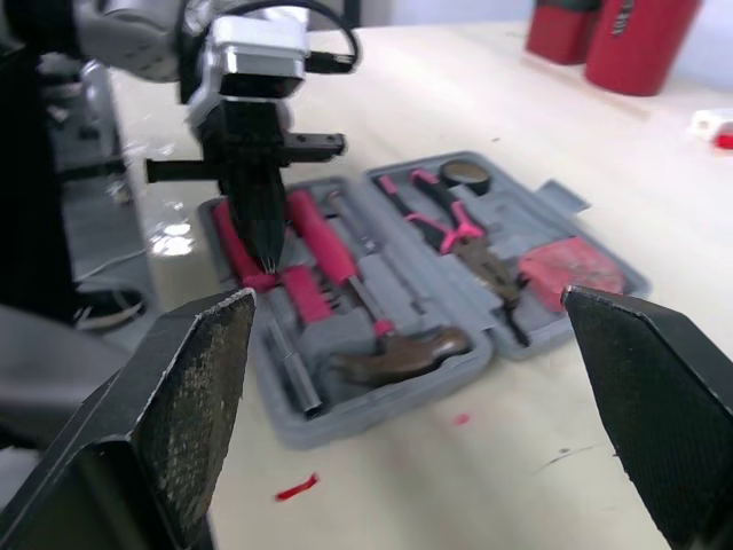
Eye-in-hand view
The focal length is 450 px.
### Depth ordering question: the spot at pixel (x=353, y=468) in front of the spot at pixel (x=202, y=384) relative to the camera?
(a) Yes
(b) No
(b)

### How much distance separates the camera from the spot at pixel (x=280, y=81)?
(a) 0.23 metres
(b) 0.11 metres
(a)

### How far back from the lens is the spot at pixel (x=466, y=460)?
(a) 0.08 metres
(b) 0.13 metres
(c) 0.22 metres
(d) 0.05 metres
(c)

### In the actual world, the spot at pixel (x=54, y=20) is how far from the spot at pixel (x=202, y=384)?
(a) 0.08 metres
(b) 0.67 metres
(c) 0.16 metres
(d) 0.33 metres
(d)

